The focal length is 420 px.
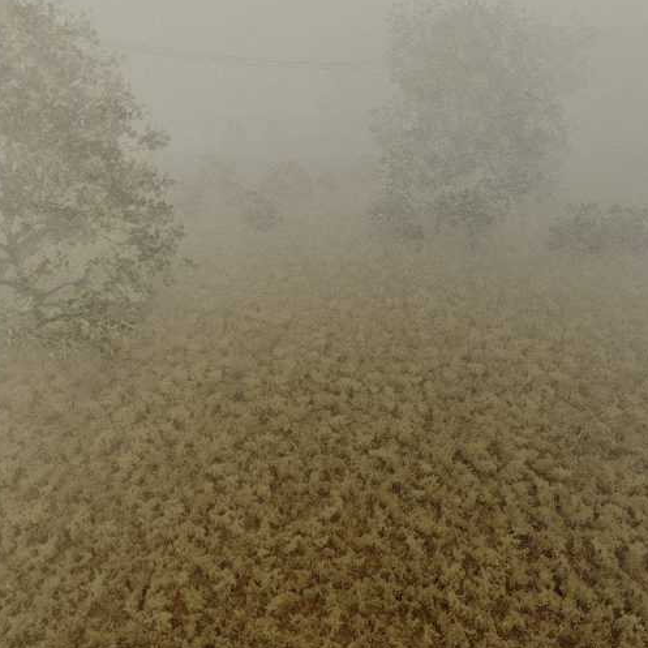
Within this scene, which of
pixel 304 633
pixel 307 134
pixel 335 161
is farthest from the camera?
pixel 307 134

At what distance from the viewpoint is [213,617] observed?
34.2ft

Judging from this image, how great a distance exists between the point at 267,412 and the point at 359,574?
635 cm

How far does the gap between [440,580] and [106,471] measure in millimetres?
10114

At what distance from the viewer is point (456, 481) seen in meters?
13.6

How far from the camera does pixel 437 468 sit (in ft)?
44.3

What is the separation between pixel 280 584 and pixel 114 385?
9.54 metres

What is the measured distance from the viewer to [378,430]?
1466cm

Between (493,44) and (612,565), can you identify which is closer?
(612,565)

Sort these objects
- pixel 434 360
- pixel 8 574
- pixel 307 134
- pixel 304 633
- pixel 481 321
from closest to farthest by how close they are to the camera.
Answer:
pixel 304 633 → pixel 8 574 → pixel 434 360 → pixel 481 321 → pixel 307 134

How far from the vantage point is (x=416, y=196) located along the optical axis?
28.3m

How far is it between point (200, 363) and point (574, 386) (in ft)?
50.1

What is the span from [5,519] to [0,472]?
166 cm

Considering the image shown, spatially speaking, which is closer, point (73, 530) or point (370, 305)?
point (73, 530)

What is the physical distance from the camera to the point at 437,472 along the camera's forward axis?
13.6 meters

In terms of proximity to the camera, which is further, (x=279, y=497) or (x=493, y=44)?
(x=493, y=44)

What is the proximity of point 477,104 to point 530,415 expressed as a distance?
761 inches

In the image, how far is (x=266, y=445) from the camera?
47.3 feet

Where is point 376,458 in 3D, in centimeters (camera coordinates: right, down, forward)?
(175, 440, 1410)

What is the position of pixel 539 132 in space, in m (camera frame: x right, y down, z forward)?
(13.72, -12.25, 25.30)

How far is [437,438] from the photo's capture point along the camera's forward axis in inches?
568

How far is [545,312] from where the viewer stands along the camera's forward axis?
22436 millimetres
